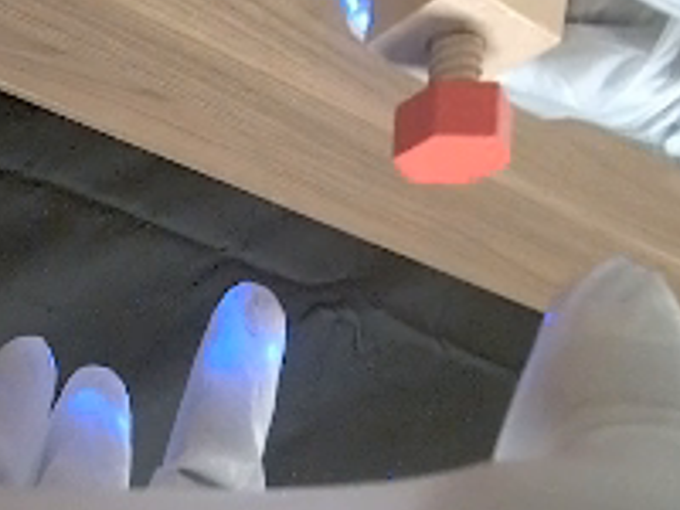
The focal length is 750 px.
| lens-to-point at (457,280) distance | 80 cm. |
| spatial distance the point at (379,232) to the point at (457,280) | 11 cm. |
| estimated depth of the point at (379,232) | 74 cm. |
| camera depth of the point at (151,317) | 63 cm. |
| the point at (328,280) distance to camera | 73 cm. |
